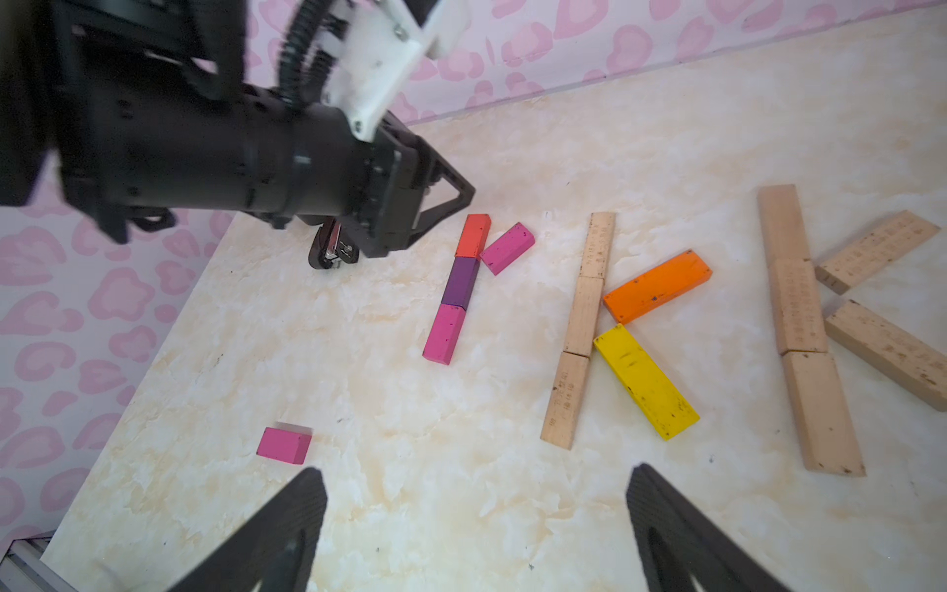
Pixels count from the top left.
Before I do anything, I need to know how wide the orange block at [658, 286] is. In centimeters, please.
3.1 centimeters
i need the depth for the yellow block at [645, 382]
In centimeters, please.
27.3 centimeters
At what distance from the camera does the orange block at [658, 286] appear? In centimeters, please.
30.4 centimeters
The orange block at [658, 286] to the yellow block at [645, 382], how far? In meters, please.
0.085 meters
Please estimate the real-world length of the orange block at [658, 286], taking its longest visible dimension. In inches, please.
3.6 inches
